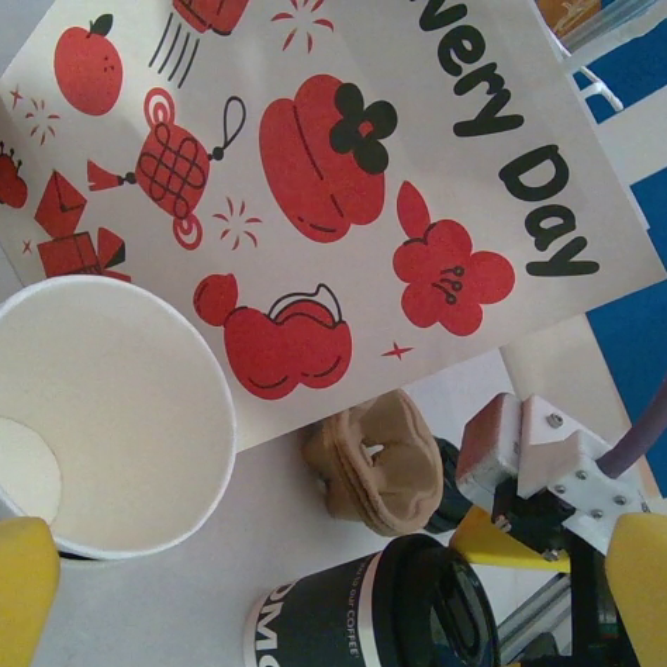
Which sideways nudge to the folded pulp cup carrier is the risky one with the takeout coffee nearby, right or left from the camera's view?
Left.
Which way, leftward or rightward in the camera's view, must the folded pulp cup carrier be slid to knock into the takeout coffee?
Leftward.
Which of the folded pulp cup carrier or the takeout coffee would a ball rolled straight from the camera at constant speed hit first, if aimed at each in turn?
The takeout coffee.
